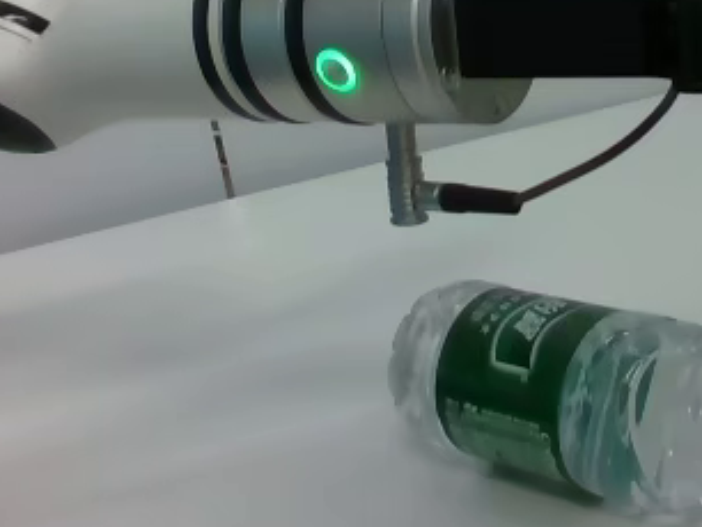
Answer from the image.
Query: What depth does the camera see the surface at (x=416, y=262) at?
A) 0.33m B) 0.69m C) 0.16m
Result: B)
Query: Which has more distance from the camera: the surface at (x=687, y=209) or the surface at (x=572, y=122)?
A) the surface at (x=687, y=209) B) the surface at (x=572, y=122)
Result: B)
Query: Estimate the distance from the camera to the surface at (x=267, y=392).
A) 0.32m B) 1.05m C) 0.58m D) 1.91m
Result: C)
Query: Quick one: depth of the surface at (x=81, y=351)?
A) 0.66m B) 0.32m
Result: A)
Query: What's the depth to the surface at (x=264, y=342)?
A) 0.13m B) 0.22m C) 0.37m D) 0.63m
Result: D)
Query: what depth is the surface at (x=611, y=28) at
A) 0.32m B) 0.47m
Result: A)
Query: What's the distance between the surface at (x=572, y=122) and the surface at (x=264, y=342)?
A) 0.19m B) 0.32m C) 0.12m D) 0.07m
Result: B)
